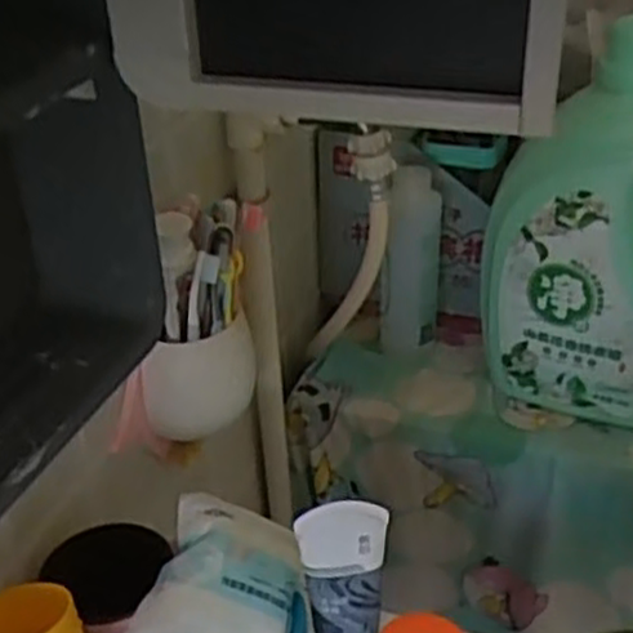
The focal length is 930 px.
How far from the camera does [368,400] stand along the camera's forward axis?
0.949m

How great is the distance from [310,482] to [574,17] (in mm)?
532

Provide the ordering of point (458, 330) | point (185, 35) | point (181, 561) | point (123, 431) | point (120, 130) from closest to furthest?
1. point (185, 35)
2. point (120, 130)
3. point (181, 561)
4. point (123, 431)
5. point (458, 330)

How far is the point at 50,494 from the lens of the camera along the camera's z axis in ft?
2.138

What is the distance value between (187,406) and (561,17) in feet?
1.644

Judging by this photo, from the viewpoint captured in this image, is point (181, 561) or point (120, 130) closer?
point (120, 130)

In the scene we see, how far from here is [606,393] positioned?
894 millimetres

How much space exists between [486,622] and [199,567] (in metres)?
0.542

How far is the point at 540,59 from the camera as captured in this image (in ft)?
3.076

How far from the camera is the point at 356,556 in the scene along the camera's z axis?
1.895 feet

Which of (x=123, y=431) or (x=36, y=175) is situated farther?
(x=123, y=431)

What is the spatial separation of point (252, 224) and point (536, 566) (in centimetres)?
49.1

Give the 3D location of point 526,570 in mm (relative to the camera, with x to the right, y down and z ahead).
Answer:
(221, 267, 966)

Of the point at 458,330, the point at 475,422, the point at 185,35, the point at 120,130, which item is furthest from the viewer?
the point at 458,330

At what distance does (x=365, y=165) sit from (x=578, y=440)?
347 millimetres

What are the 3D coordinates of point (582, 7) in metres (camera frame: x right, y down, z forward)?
(0.245, -0.284, 0.872)

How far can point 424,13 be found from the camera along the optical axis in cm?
54.2

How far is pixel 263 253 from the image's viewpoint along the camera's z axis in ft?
2.653

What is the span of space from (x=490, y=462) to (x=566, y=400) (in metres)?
0.098

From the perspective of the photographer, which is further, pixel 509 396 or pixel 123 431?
pixel 509 396

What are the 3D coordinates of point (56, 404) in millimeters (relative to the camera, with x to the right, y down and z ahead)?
(-139, 47, 501)

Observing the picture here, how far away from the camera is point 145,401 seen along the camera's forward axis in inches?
28.35

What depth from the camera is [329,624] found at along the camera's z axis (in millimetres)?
601
